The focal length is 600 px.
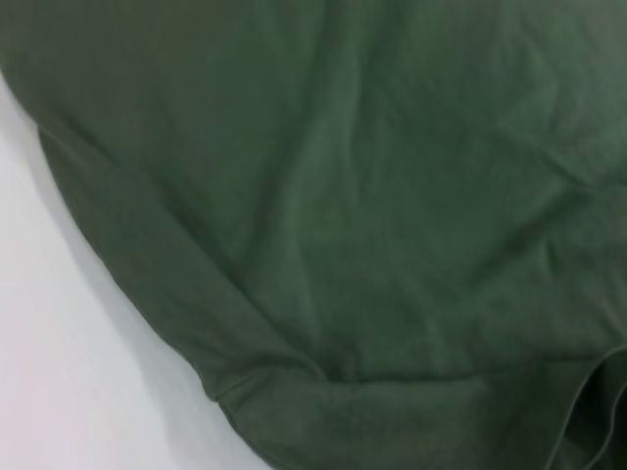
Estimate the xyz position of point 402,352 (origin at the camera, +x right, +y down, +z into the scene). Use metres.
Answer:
(0.038, 0.045, 0.236)

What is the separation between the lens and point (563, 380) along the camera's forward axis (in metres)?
0.23

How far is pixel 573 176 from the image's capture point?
287 mm

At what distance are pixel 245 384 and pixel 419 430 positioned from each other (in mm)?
67

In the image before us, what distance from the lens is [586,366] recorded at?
0.23 m

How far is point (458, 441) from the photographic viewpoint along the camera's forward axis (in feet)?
0.73

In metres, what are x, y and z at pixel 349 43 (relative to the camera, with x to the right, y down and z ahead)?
(0.021, -0.098, 0.302)

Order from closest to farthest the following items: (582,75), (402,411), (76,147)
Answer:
(402,411) < (76,147) < (582,75)

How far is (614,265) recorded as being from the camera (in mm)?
265

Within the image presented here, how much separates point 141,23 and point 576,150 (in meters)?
0.22

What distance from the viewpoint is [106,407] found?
0.22m

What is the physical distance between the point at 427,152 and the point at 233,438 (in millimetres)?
154

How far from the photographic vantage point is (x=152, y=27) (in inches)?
11.32

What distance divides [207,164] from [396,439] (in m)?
0.14

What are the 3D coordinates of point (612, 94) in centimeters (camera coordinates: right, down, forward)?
(15.9, -7.5, 31.3)

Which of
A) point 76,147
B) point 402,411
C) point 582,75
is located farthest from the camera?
point 582,75

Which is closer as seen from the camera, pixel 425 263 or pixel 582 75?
pixel 425 263

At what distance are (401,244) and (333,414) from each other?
79 millimetres

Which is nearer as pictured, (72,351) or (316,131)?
(72,351)

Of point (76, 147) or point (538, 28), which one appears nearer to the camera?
point (76, 147)

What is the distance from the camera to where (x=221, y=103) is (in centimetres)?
27.6

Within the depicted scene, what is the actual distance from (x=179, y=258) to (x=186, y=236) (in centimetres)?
1.1

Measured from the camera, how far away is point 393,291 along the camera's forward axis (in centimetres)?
24.7
